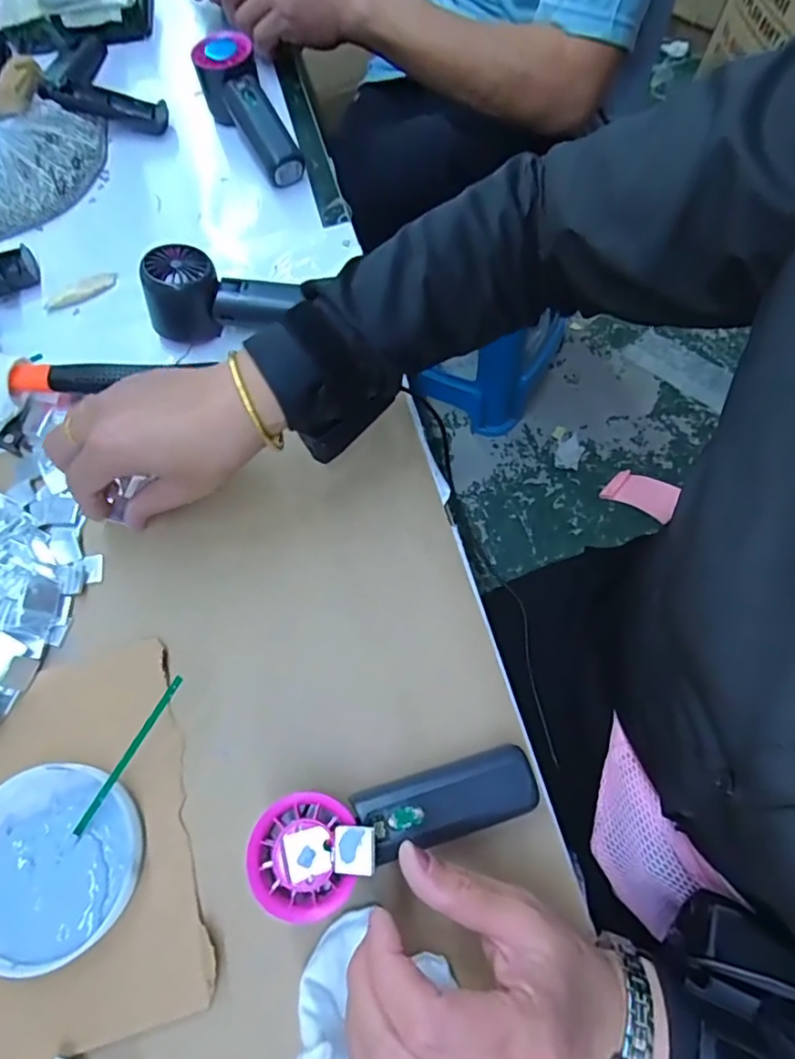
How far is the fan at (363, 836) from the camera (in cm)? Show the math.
Edges: (251, 892), (522, 749)
Actual span ≈ 16.5 cm
Span in pixels = √((522 − 251)² + (892 − 749)²) = 306 px
Focal length ≈ 560 px
Distance = focal length × actual span / span in pixels = 560 × 16.5 / 306 = 30.2 cm
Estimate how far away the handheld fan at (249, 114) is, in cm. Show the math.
Edges: (211, 34), (281, 188)
Actual span ≈ 16.0 cm
Span in pixels = √((281 − 211)² + (188 − 34)²) = 169 px
Distance = focal length × actual span / span in pixels = 560 × 16.0 / 169 = 53.0 cm
